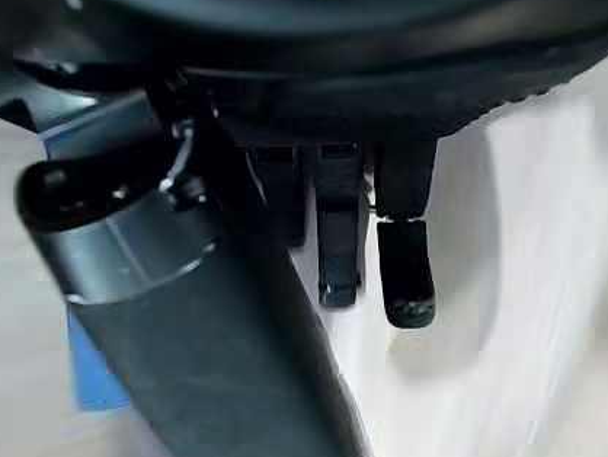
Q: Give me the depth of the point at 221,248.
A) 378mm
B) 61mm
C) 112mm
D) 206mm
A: B) 61mm
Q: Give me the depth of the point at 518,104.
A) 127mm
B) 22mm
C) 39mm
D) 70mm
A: A) 127mm
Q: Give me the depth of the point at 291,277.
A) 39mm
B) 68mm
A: B) 68mm
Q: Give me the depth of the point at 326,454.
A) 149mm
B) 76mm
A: B) 76mm
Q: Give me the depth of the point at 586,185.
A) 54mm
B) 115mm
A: B) 115mm
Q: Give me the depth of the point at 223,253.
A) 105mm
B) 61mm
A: B) 61mm
